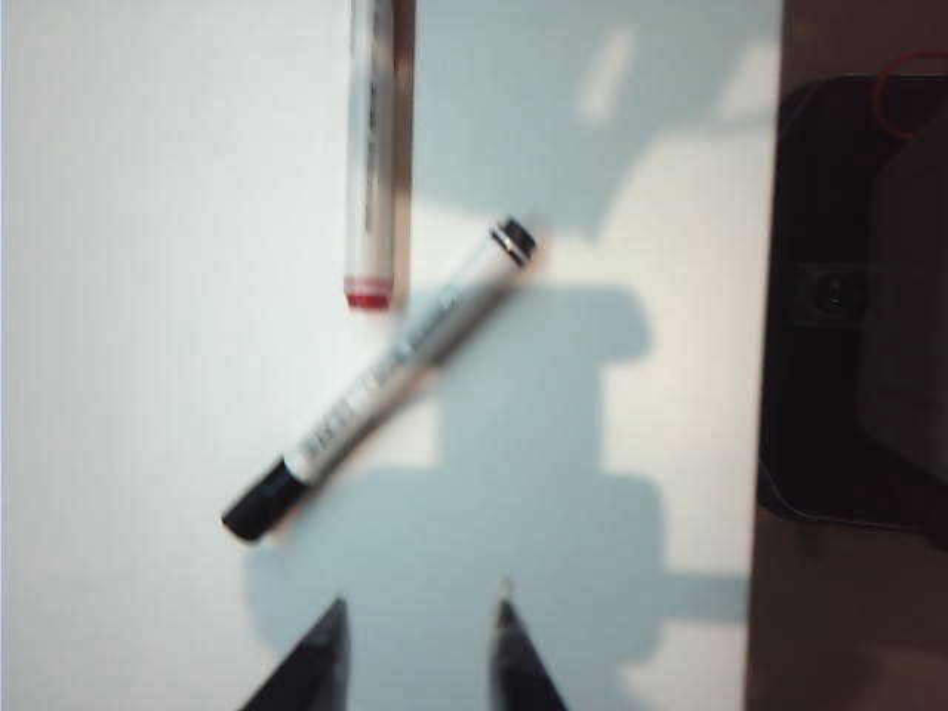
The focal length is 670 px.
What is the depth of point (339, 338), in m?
0.241
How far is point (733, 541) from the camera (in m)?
0.216
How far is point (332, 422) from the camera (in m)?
0.228
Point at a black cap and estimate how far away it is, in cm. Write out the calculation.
Location: (271, 496)
Edges: (235, 533), (292, 476)
Apparent size = √((292 − 235)² + (533 − 476)²) = 81 px
True size ≈ 3.0 cm
Distance from the camera = focal length × true size ÷ apparent size = 670 × 3.0 ÷ 81 = 24.8 cm
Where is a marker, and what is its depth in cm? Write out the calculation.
Location: (495, 262)
Edges: (240, 536), (525, 231)
Apparent size = √((525 − 240)² + (536 − 231)²) = 417 px
True size ≈ 14.4 cm
Distance from the camera = focal length × true size ÷ apparent size = 670 × 14.4 ÷ 417 = 23.1 cm
